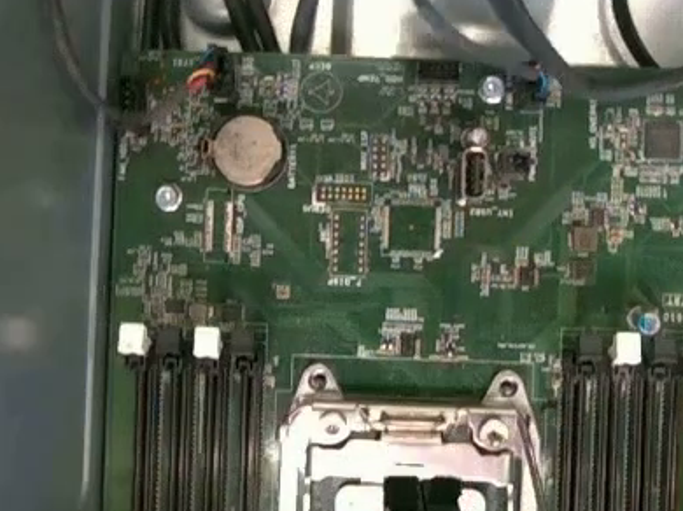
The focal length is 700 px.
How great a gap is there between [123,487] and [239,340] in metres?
0.062

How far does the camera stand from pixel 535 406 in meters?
0.203

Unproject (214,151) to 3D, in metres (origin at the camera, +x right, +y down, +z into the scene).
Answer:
(-0.036, -0.030, 0.203)

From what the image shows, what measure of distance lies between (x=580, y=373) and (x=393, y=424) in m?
0.054

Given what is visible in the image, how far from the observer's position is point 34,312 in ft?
0.567

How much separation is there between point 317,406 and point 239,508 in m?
0.039

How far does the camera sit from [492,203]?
0.203m

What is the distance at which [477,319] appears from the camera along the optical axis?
0.204 metres

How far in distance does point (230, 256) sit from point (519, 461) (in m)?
0.103

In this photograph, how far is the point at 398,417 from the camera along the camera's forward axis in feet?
0.654

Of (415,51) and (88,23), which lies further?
(415,51)

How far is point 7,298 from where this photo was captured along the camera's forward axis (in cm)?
16.0

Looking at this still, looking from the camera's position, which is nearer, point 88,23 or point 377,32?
point 88,23

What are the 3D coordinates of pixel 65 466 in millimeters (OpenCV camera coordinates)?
(-74, 57, 193)

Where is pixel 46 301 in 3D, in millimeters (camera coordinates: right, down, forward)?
(-74, 12, 179)

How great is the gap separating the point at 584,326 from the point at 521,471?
0.046 m

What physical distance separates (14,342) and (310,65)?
0.109 meters

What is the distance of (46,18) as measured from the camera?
170 mm

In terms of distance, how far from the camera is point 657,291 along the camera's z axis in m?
0.200

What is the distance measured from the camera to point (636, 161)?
200mm
